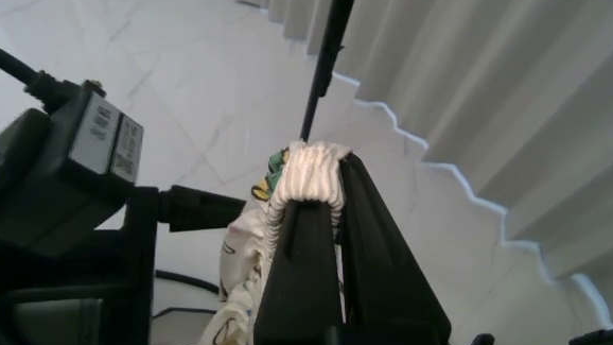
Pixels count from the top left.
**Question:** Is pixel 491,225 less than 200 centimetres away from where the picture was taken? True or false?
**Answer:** True.

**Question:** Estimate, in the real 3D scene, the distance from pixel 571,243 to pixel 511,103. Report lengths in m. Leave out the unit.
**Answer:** 0.497

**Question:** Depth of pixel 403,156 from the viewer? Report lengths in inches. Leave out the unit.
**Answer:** 55.4

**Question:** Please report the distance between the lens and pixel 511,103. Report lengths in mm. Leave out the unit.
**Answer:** 1113

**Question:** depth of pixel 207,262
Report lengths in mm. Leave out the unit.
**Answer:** 988

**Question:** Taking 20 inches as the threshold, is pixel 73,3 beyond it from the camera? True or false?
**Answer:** True.

